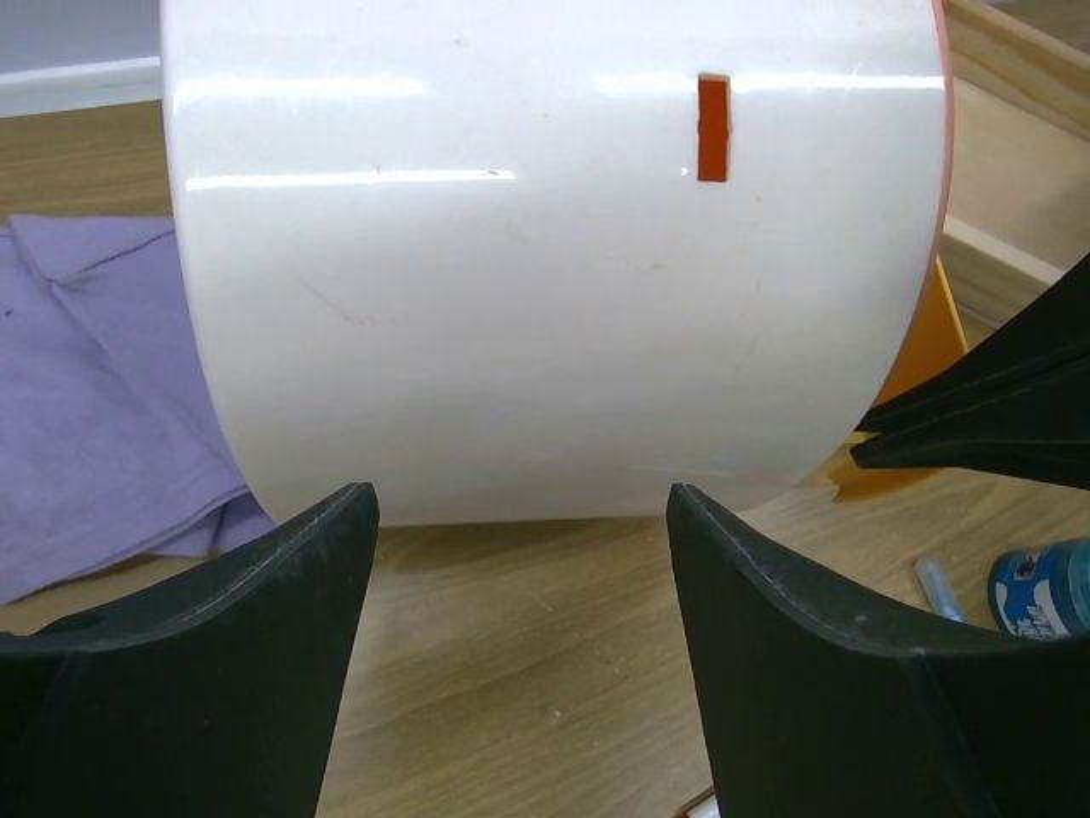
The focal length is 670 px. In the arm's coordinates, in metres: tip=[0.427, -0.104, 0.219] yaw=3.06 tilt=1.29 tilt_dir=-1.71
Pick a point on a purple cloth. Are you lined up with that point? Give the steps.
Purple cloth: at (120, 467)
Going straight down, the gripper lands at: (462, 613)
Error right in the picture ≈ -0.156 m
Error up in the picture ≈ 0.054 m
Picture right, in the arm's axes = (cos(yaw), sin(yaw)) = (cos(3.06), sin(3.06)) = (-0.997, 0.082)
Picture up, in the arm's axes = (-sin(yaw), cos(yaw)) = (-0.082, -0.997)
Move = error right * picture right + error up * picture up = -0.156 * (-0.997, 0.082) + 0.054 * (-0.082, -0.997) = (0.151, -0.067) m
Target = tip + move = (0.427, -0.104) + (0.151, -0.067) = (0.578, -0.171) m
Distance to move = sqrt(0.151^2 + (-0.067)^2) = 0.165 m
Lined up (within 0.02 m)? 0.165 >= 0.02, so no
